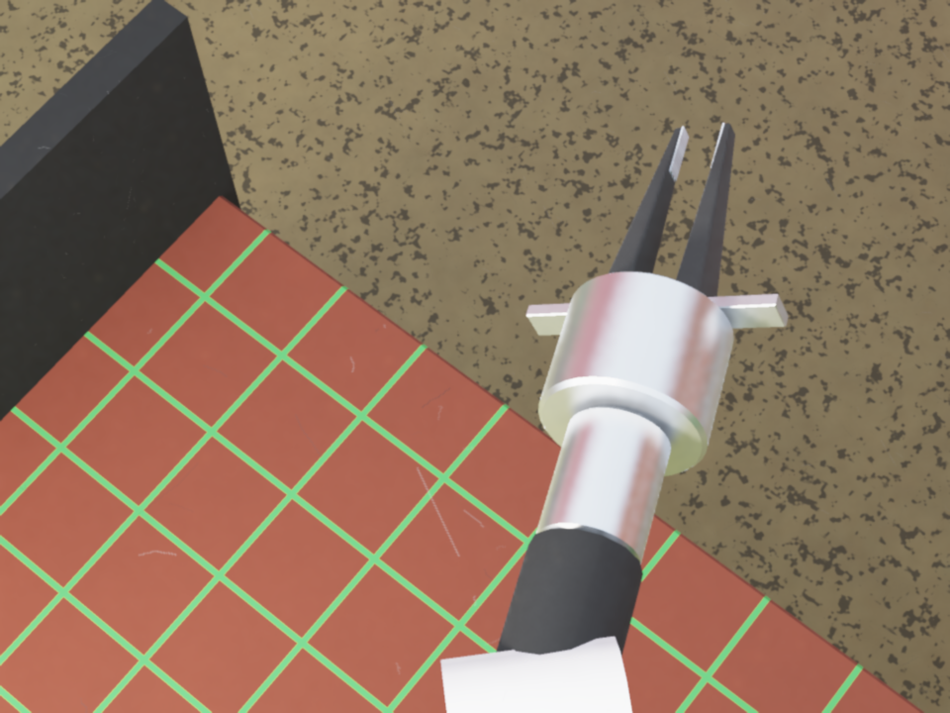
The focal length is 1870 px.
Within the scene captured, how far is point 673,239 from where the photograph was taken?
1.83 metres

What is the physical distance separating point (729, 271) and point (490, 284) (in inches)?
9.17

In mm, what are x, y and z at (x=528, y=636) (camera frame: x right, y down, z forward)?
(19, 99, 664)

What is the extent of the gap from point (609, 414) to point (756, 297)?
0.258 feet

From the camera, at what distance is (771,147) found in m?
1.87

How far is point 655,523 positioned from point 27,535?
324 mm

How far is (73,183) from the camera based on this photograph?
0.91 metres

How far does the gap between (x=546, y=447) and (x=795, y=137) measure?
977 millimetres

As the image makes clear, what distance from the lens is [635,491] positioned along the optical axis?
70.0 centimetres

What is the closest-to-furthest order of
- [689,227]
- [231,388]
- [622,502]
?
[622,502]
[231,388]
[689,227]

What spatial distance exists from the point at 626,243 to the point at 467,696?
0.23 m

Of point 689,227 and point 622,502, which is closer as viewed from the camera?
point 622,502

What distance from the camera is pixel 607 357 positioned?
71.4cm

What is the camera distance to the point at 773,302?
0.73 m

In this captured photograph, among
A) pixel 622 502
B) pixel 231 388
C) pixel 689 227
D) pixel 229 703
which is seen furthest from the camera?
pixel 689 227

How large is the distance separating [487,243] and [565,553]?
1.17 m

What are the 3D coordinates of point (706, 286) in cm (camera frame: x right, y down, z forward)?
(9.3, -2.8, 75.5)

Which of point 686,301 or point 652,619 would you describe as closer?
point 686,301

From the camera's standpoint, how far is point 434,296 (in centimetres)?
180.9

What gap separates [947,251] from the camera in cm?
181.8

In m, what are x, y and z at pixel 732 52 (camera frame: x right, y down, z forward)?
(0.264, -0.311, 1.915)

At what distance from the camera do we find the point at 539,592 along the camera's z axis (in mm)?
674
